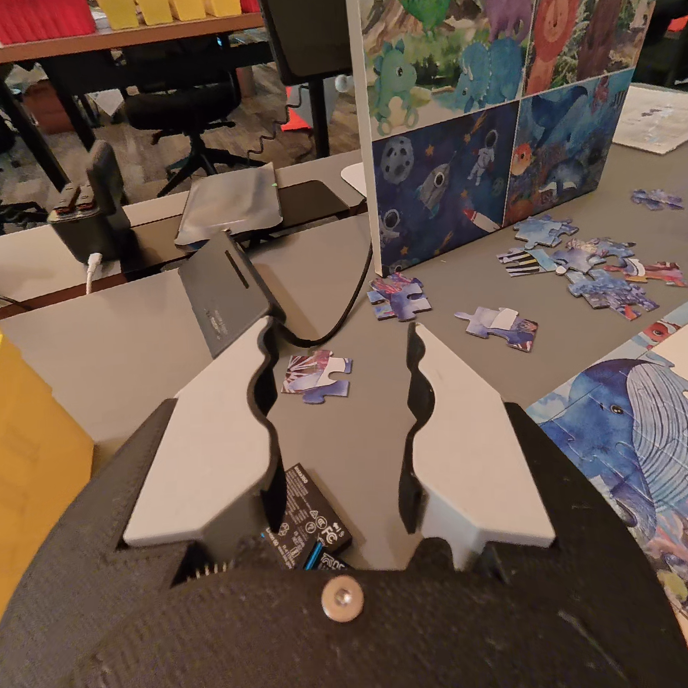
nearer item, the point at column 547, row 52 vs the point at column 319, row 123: point at column 547, row 52
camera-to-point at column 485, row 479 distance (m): 0.070
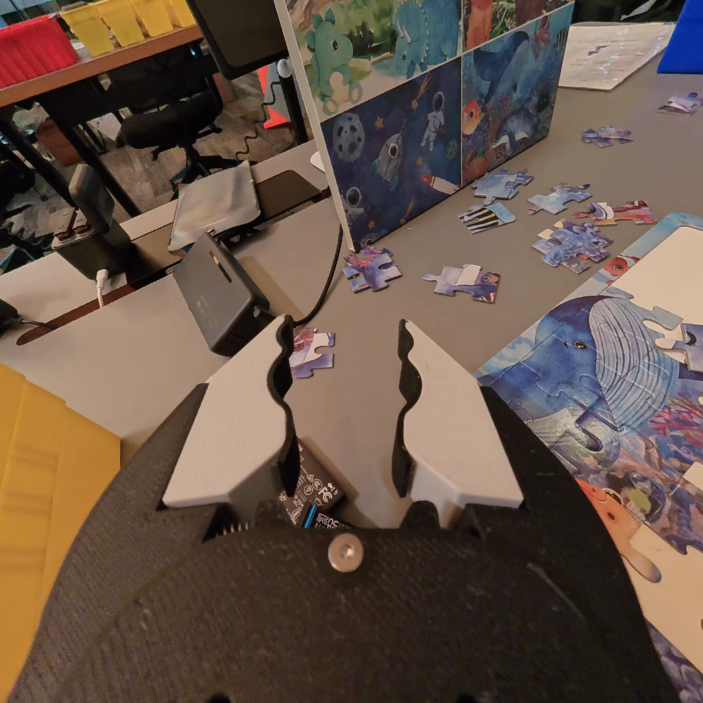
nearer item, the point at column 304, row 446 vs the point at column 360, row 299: point at column 304, row 446
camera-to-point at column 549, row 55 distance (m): 0.303
